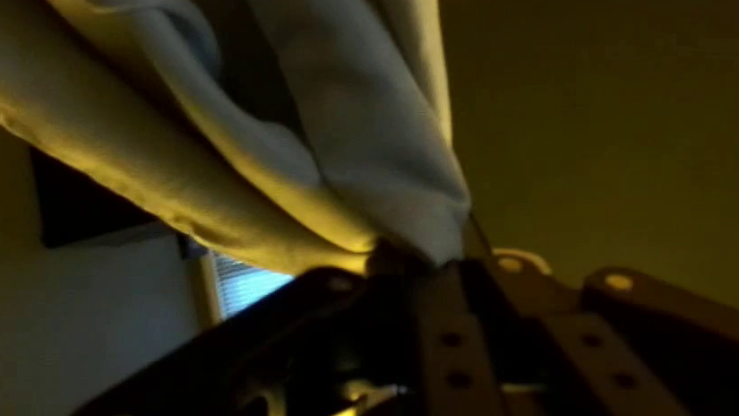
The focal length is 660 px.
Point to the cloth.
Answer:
(339,79)

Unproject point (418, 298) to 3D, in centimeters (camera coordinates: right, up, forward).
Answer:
(0.8, -1.6, 11.8)

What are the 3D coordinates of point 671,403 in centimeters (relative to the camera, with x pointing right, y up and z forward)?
(3.8, -2.4, 8.8)

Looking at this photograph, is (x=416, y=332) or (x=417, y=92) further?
(x=417, y=92)

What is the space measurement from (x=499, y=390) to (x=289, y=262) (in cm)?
7.4

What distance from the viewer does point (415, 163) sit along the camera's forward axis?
14.2 centimetres

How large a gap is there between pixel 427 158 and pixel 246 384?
0.07 m

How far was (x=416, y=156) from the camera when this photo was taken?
0.14 meters

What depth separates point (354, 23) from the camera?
5.31 inches

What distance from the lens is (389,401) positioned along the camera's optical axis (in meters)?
0.10

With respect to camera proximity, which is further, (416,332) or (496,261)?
(496,261)

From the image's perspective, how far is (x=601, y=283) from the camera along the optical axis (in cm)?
12.5

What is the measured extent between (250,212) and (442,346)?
2.59 inches

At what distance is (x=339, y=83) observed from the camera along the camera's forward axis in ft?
0.46

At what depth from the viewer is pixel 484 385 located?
0.298 ft

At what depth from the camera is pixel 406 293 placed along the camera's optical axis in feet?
0.40
